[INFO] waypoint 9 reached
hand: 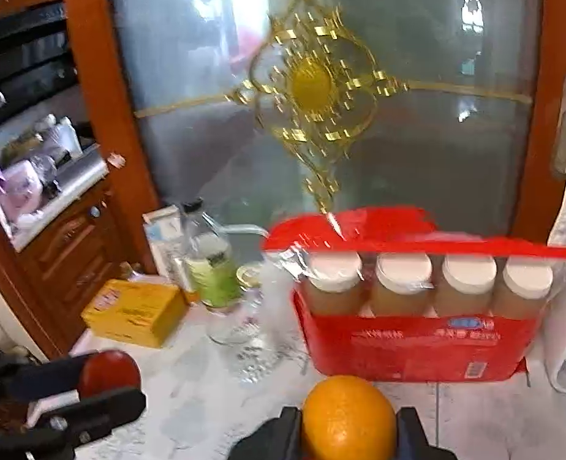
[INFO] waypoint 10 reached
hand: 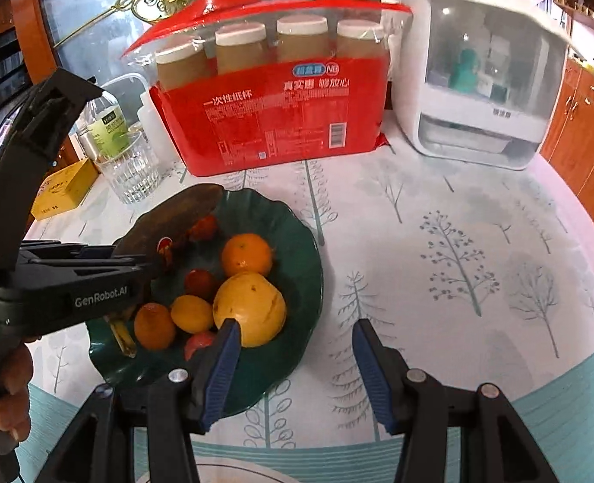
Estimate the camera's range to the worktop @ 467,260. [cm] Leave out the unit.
23.1
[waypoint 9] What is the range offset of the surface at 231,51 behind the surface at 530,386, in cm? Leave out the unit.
11.9
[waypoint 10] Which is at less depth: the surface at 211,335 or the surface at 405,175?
surface at 211,335
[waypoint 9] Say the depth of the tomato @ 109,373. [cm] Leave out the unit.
15.3
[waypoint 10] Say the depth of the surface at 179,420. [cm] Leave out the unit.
5.4
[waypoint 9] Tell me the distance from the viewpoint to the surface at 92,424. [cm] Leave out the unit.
12.2
